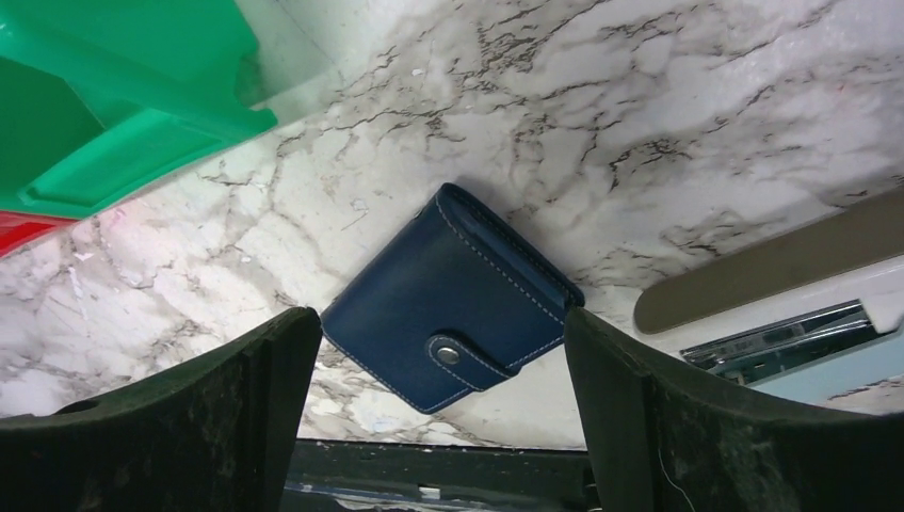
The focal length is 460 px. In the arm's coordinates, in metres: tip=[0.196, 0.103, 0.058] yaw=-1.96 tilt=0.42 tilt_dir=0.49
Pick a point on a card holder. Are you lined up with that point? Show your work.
Card holder: at (447, 315)
Where the gripper would land: (466, 267)
Gap right in the image: about -0.008 m
Gap up in the image: about -0.027 m
Image right, in the arm's axes = (cos(yaw), sin(yaw)) = (cos(-1.96), sin(-1.96)) = (-0.379, -0.925)
Image up, in the arm's axes = (-sin(yaw), cos(yaw)) = (0.925, -0.379)
Move = gap right * image right + gap up * image up = -0.008 * (-0.379, -0.925) + (-0.027) * (0.925, -0.379) = (-0.022, 0.018) m
New position = tip + move = (0.196, 0.103) + (-0.022, 0.018) = (0.174, 0.121) m
Distance to move = sqrt((-0.022)^2 + 0.018^2) = 0.028 m
Lined up (within 0.02 m)? 0.028 >= 0.02, so no
